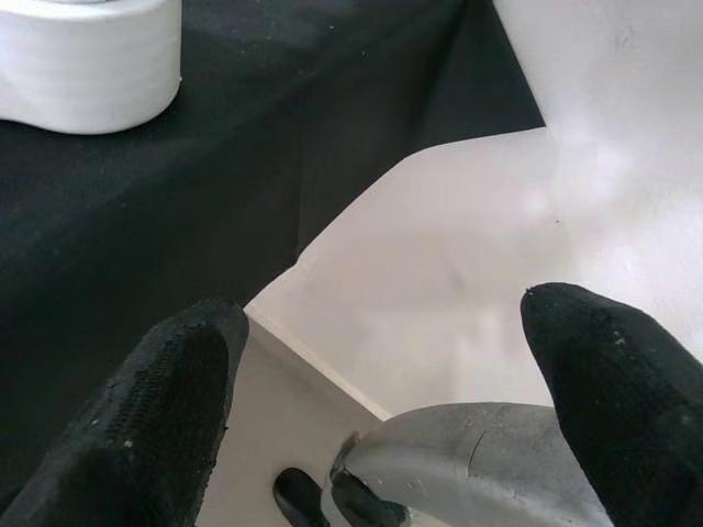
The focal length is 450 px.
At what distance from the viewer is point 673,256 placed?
38.1 cm

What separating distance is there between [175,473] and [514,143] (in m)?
0.38

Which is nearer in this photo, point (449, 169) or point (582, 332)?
point (582, 332)

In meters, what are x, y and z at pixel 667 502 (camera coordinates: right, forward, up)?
(0.043, 0.062, -0.033)

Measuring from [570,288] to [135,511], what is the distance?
0.09 meters

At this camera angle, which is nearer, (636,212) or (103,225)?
(103,225)

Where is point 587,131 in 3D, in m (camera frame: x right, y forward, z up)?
(0.177, 0.350, 0.103)

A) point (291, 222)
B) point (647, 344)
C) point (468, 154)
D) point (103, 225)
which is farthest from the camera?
point (468, 154)

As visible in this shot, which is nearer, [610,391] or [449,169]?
[610,391]

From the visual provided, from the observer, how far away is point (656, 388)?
6.4 centimetres

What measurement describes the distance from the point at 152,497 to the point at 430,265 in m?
0.50

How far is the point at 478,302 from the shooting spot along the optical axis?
54.0 cm

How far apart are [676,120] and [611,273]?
156mm

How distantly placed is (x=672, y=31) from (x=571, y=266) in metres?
0.22

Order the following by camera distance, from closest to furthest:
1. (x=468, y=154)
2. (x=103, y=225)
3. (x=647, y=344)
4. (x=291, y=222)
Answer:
(x=647, y=344), (x=103, y=225), (x=291, y=222), (x=468, y=154)

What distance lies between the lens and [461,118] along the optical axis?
15.56 inches

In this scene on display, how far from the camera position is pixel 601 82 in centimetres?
32.4

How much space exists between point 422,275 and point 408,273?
0.02m

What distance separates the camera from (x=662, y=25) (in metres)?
0.29

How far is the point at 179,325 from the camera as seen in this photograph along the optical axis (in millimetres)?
80

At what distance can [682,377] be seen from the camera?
0.210 ft

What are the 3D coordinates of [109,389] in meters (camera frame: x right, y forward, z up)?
(-0.037, 0.066, -0.019)

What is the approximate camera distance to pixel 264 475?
0.80m
